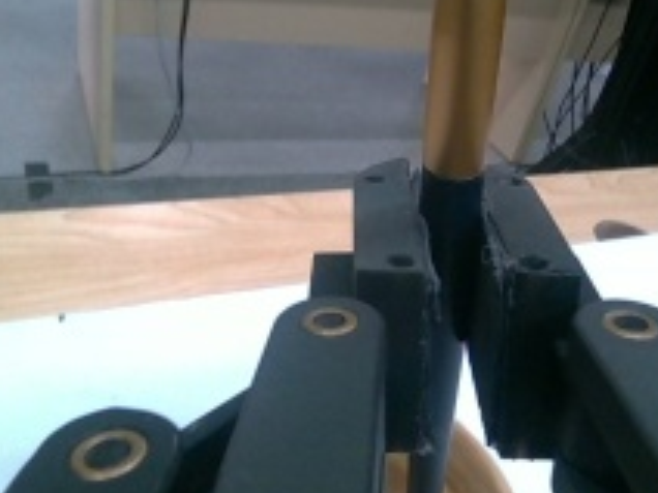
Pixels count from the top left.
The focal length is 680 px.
From this vantage point, how far off is the brush @ <473, 13>, in meters? 0.08 m
Please report how much more distance separates the camera from pixel <17, 172> than from pixel <231, 327>. I need it in meters. 1.29 m
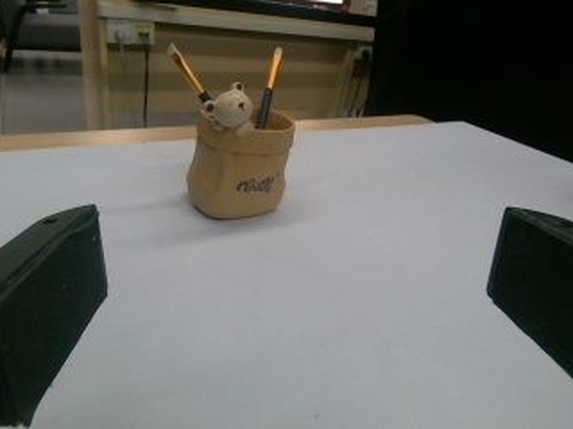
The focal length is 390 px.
From this vantage point, how far off is the pot @ <239, 165>, in meters? 0.29 m
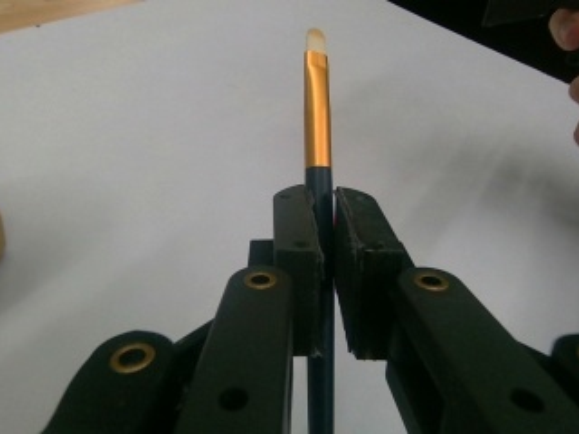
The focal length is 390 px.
From this vantage point, how far off is the thin paintbrush @ <317, 109>, in meters? 0.10 m
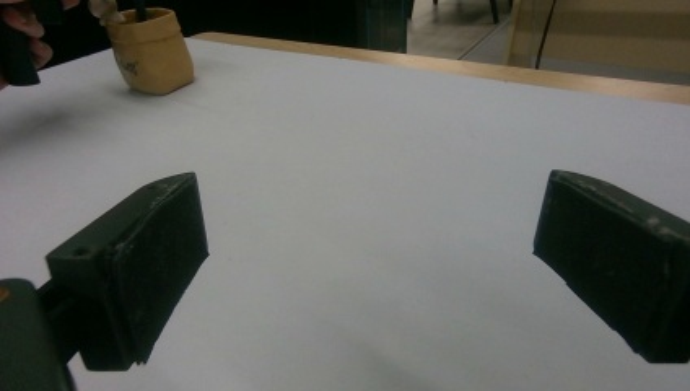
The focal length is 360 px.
From this vantage point, how far off is pixel <285, 258>, in meters? 0.20 m
